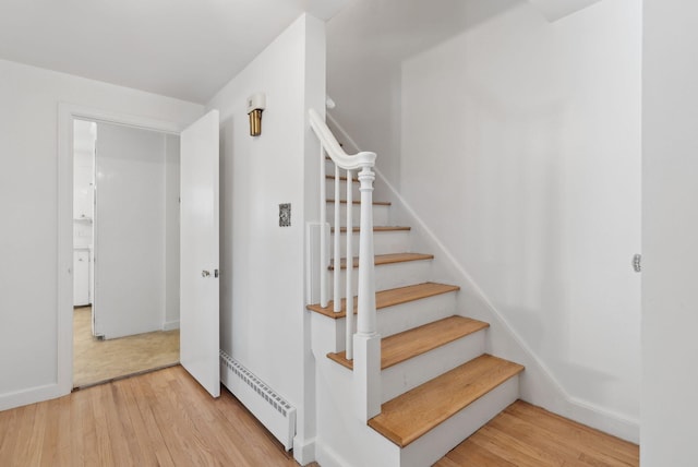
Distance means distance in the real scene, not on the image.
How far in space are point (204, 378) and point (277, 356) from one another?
854 millimetres

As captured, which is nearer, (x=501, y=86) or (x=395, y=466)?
(x=395, y=466)

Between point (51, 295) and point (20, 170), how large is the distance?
2.85ft

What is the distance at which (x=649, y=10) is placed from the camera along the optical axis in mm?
558

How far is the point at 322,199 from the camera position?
5.27 feet

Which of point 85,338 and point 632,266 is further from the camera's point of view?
point 85,338

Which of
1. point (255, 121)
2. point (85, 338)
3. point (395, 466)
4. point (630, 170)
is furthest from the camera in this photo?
point (85, 338)

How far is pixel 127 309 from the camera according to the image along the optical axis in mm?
3590

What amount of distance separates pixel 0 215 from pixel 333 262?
7.30 ft

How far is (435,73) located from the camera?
92.3 inches

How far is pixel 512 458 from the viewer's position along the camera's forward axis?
1.45m

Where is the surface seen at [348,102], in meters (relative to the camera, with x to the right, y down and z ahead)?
(-0.01, -1.27, 3.10)

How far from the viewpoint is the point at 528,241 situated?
1897 mm

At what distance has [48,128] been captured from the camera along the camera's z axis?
2250 mm

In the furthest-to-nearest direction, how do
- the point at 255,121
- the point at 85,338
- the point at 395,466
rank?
the point at 85,338, the point at 255,121, the point at 395,466

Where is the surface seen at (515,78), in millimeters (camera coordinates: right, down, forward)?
(995, -930, 1924)

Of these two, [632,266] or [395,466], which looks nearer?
[395,466]

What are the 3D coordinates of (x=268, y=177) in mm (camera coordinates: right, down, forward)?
(-484, -339, 1940)

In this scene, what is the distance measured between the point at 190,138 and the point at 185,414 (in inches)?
77.8

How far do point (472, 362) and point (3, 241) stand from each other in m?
3.12

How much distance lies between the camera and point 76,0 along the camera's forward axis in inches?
61.1

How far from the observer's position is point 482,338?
6.75ft

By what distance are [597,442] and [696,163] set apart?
1657 millimetres
